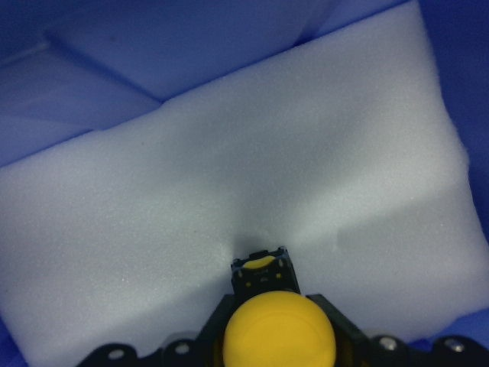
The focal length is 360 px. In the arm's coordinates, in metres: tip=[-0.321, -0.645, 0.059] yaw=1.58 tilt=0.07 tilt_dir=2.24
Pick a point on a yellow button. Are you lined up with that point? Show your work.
Yellow button: pixel (279, 329)
Where the gripper would land: (272, 311)
Gap right in the image ~ -0.002 m
Gap up in the image ~ 0.010 m (measured parallel to the ground, though from here the point appears below the landing spot)
Image right, in the arm's axes = (cos(yaw), sin(yaw)) = (cos(1.58), sin(1.58)) = (-0.009, 1.000)
Image up, in the arm's axes = (-sin(yaw), cos(yaw)) = (-1.000, -0.009)
Move = gap right * image right + gap up * image up = -0.002 * (-0.009, 1.000) + 0.010 * (-1.000, -0.009) = (-0.010, -0.002) m
New position = tip + move = (-0.321, -0.645) + (-0.010, -0.002) = (-0.331, -0.647) m
Length of the move = sqrt((-0.010)**2 + (-0.002)**2) = 0.010 m
Lined up (within 0.02 m)? 0.010 < 0.02, so yes
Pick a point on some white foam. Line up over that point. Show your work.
White foam: pixel (323, 152)
Where the gripper would land: (272, 311)
Gap right in the image ~ 0.033 m
Gap up in the image ~ 0.072 m
Image right, in the arm's axes = (cos(yaw), sin(yaw)) = (cos(1.58), sin(1.58)) = (-0.009, 1.000)
Image up, in the arm's axes = (-sin(yaw), cos(yaw)) = (-1.000, -0.009)
Move = gap right * image right + gap up * image up = 0.033 * (-0.009, 1.000) + 0.072 * (-1.000, -0.009) = (-0.072, 0.032) m
New position = tip + move = (-0.321, -0.645) + (-0.072, 0.032) = (-0.393, -0.613) m
Length of the move = sqrt((-0.072)**2 + 0.032**2) = 0.079 m
Lined up before the move (within 0.02 m)? 0.079 >= 0.02, so no
